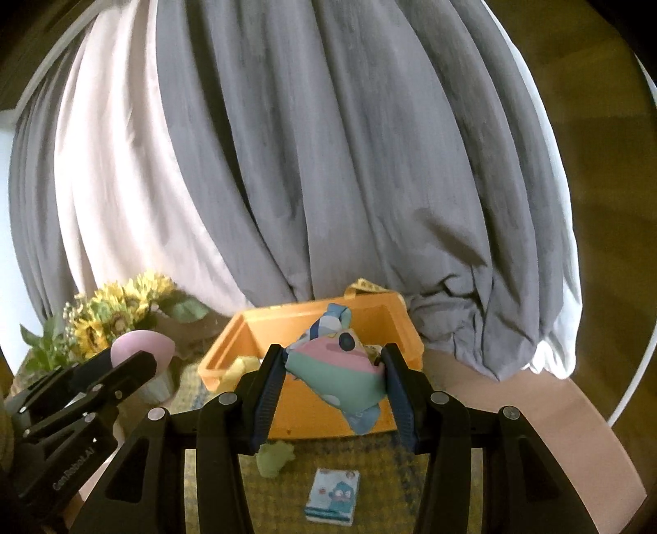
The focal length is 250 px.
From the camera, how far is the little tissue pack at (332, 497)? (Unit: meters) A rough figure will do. 0.21 m
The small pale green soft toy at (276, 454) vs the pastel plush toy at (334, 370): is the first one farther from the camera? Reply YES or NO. YES
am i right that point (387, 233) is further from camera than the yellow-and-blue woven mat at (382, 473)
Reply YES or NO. YES
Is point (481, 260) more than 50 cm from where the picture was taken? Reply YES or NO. NO
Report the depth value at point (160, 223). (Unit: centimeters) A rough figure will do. 43 cm
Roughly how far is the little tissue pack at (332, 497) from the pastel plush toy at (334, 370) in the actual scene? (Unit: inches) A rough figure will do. 9 in
